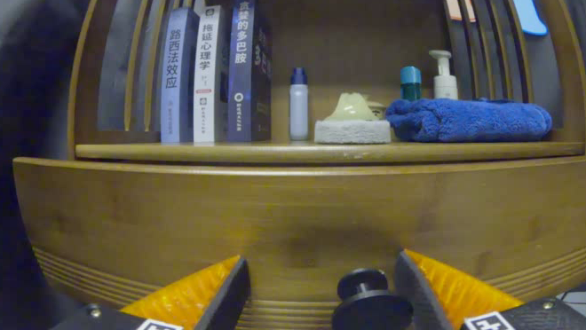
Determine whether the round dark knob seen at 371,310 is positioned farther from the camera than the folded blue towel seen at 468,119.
no
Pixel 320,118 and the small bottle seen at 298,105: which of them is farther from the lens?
pixel 320,118
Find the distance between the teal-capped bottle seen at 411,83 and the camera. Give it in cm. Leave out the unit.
45
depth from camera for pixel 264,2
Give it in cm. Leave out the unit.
53
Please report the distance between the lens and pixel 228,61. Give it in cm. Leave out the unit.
43
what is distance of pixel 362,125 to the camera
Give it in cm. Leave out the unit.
26
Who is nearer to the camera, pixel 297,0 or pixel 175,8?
pixel 175,8
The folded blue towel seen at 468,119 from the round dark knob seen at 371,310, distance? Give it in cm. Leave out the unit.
24
